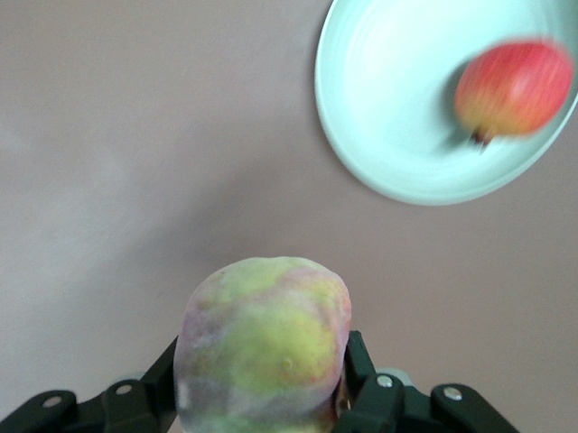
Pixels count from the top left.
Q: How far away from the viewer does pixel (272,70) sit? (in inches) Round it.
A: Close to 12 inches.
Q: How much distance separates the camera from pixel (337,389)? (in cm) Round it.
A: Looks like 11 centimetres.
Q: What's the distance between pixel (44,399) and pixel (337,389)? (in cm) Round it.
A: Best guess: 9 centimetres.
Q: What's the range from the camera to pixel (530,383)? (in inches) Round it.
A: Pixel (530,383) sits about 16 inches away.
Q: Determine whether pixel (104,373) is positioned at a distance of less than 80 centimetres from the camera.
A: Yep
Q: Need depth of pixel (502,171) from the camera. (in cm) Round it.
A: Its depth is about 32 centimetres.
